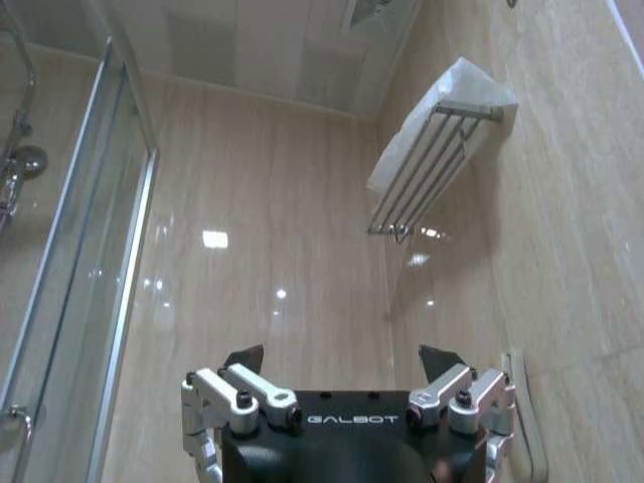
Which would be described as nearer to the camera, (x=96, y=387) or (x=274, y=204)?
(x=96, y=387)

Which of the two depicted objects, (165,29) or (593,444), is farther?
(165,29)

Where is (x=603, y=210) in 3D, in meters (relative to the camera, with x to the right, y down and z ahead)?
(0.533, -0.049, 0.621)

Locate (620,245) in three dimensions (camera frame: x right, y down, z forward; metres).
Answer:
(0.536, 0.000, 0.588)

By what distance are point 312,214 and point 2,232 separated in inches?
47.95

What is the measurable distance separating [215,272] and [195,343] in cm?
23.6

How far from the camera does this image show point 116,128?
1.128m

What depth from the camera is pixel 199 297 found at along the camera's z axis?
1345mm

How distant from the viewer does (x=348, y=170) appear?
1.743 meters

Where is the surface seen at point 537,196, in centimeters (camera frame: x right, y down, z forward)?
(50.4, -8.6, 76.8)

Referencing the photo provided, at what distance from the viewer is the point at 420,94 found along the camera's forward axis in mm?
1362

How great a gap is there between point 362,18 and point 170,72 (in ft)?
3.116

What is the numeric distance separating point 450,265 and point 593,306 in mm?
481

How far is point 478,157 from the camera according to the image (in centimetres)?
98.9

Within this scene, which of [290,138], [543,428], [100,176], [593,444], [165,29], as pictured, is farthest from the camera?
[290,138]

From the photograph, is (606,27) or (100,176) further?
(100,176)

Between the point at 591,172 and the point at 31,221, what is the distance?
1.792 meters

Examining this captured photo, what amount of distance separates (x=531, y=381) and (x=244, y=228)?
1.162 meters

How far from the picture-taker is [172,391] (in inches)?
47.47

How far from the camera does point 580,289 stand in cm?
65.4

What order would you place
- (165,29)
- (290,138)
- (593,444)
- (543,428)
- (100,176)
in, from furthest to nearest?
1. (290,138)
2. (165,29)
3. (100,176)
4. (543,428)
5. (593,444)

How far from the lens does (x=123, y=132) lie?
1199mm

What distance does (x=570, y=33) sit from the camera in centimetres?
71.2
